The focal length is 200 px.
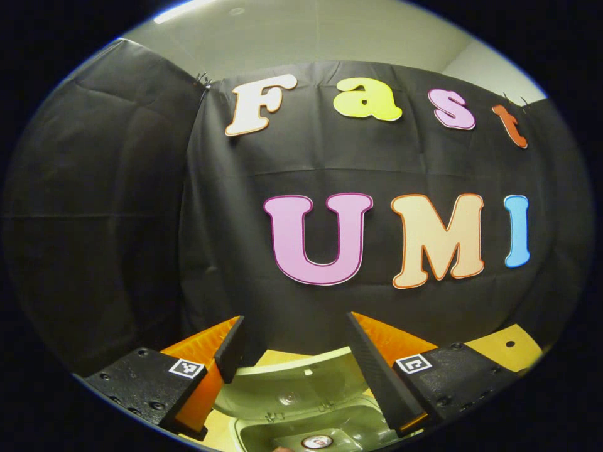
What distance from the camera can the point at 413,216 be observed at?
0.499m

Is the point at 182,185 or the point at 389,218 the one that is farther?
the point at 182,185

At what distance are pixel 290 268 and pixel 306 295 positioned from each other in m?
0.108

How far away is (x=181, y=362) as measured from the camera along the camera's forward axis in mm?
60

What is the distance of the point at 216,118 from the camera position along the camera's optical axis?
2.010 feet

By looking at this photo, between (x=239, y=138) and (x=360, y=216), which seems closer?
(x=360, y=216)

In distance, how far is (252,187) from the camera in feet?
1.920

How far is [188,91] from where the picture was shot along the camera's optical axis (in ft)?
1.694

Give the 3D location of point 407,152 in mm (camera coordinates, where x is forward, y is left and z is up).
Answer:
(506, -326, 253)

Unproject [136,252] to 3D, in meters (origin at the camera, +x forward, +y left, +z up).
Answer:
(0.403, 0.452, -0.080)

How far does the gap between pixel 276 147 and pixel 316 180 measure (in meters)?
0.179

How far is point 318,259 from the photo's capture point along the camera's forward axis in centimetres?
55.2

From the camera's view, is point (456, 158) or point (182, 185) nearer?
point (456, 158)

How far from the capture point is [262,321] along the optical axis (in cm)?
59.5

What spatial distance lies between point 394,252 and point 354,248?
4.66 inches

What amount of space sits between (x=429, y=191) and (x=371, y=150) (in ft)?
0.728

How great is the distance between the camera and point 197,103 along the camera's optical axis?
59.9cm
